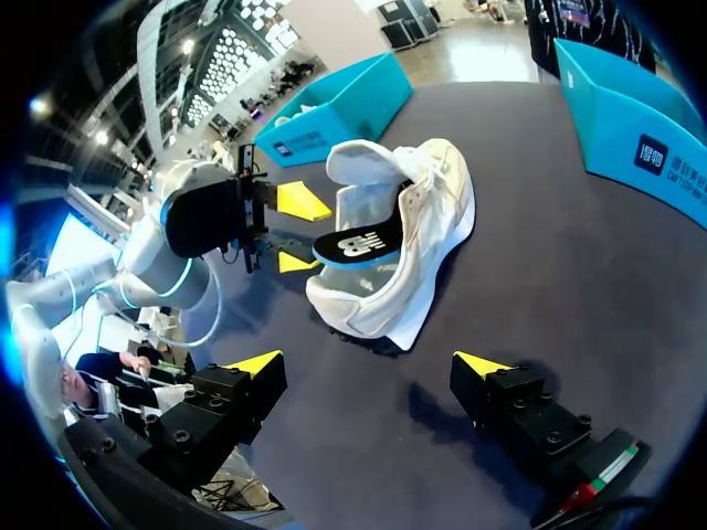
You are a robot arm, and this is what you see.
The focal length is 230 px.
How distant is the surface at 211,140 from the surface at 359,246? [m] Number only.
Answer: 7.912
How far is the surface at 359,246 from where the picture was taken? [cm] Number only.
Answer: 18.6
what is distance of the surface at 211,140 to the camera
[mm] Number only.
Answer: 5050
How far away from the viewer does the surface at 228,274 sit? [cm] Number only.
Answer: 54.0
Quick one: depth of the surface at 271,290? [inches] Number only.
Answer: 16.1
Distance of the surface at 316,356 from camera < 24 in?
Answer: Yep.
